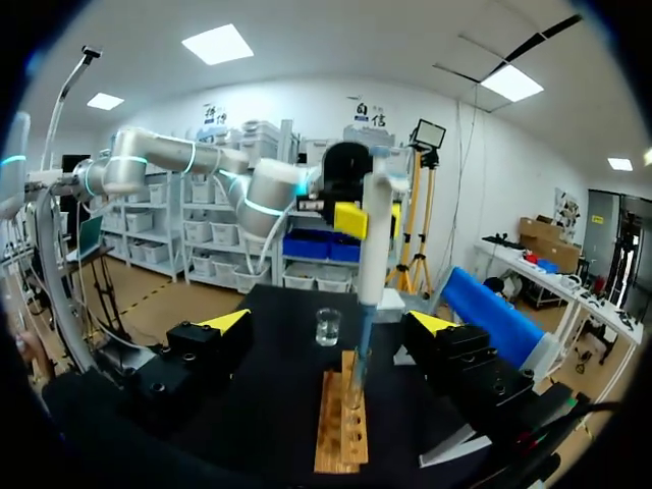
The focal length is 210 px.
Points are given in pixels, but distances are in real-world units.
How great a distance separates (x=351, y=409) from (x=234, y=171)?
0.73 meters

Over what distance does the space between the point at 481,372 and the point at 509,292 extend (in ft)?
9.62

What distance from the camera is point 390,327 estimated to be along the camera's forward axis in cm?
60.4

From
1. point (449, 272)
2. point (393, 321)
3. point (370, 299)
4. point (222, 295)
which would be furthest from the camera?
point (222, 295)

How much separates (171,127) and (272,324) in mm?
3366

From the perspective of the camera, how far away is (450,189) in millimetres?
2299

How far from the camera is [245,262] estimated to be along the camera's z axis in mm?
2194

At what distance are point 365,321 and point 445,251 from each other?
265.2cm

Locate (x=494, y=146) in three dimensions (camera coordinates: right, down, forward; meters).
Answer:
(2.300, -1.280, 2.156)

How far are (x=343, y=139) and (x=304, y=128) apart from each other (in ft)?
1.56

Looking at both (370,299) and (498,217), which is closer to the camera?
(370,299)

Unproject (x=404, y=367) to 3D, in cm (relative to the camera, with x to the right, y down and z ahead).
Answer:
(18.0, 31.3, 42.9)

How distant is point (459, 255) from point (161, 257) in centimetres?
405.3

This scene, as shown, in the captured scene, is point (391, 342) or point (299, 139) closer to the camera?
point (391, 342)

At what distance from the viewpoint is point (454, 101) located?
6.777 ft

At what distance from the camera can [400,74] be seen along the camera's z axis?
1841mm

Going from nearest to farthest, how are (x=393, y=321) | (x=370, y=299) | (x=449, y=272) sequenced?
1. (x=370, y=299)
2. (x=449, y=272)
3. (x=393, y=321)

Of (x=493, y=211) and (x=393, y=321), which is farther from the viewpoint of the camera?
(x=493, y=211)

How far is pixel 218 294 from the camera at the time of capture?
2044mm

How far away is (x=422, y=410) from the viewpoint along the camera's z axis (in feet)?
0.96

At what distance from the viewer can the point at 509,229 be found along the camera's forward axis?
7.731 ft

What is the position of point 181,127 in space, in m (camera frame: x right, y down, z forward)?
(-2.148, -1.586, 2.258)

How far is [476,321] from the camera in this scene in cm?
25.6
